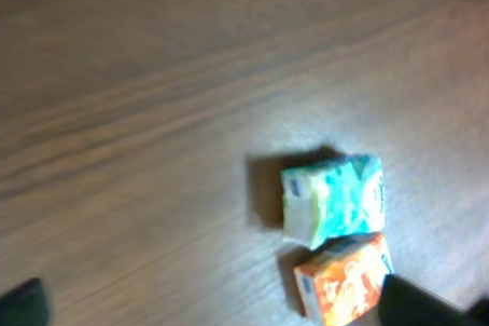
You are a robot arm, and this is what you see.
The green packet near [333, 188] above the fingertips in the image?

yes

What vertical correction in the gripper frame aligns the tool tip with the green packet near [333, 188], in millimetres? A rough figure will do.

down 38 millimetres

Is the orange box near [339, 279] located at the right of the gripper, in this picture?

yes

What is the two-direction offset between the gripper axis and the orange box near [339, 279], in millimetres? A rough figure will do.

right 90 millimetres / down 108 millimetres

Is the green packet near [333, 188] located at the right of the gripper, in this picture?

yes

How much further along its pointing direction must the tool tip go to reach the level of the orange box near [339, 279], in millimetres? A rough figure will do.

121 millimetres

